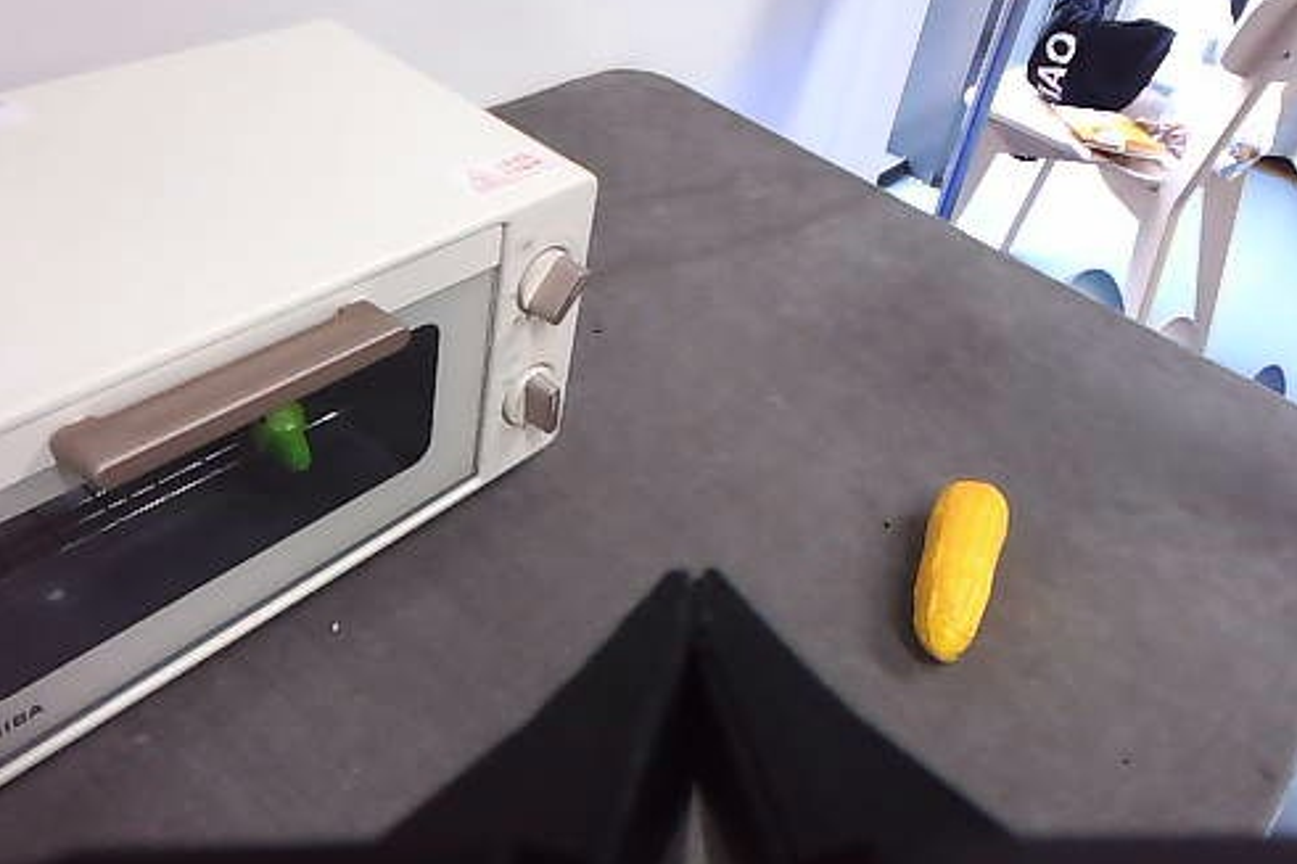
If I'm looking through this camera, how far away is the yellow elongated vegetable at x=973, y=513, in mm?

700 millimetres.

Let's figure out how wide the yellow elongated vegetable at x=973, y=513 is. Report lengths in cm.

4 centimetres.

